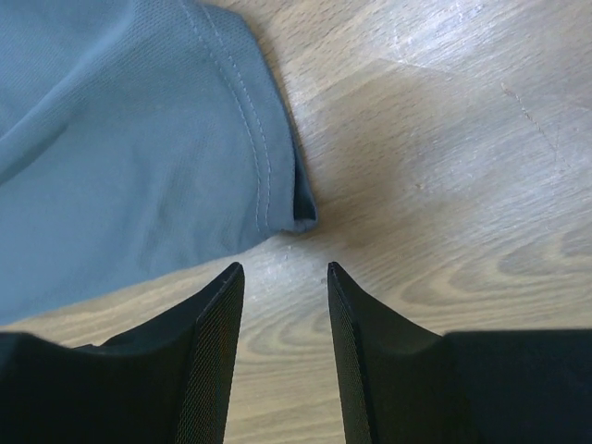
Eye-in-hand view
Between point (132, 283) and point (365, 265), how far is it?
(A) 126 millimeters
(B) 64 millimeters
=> A
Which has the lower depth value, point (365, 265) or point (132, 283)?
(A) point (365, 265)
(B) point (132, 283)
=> A
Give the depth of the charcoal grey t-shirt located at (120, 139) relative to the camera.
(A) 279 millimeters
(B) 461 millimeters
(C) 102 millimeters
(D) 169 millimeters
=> D
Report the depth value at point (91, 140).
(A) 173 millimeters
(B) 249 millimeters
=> A
